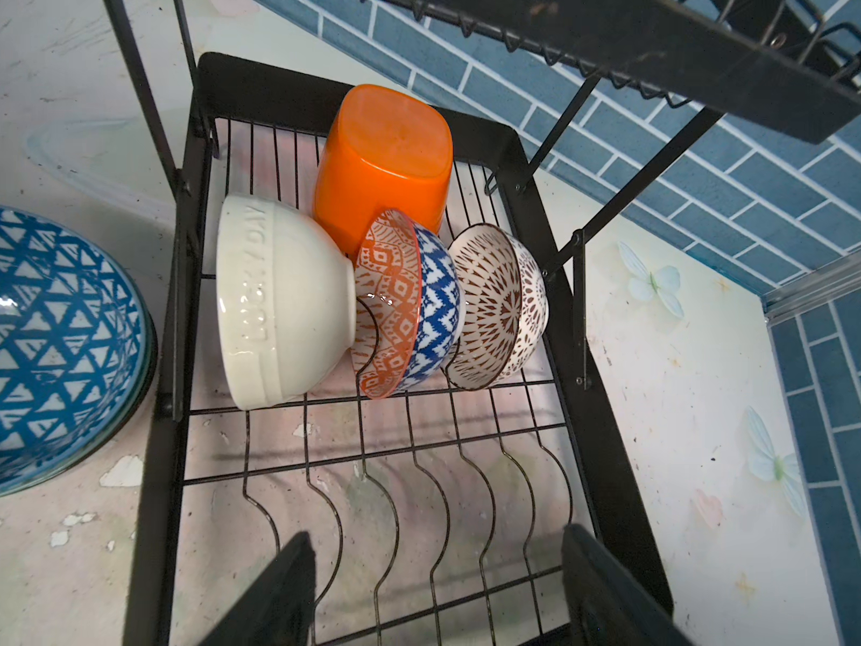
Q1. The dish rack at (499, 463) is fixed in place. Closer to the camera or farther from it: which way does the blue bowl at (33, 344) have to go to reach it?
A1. farther

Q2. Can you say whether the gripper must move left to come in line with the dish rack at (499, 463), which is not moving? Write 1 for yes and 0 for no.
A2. 0

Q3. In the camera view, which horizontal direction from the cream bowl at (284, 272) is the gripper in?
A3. right

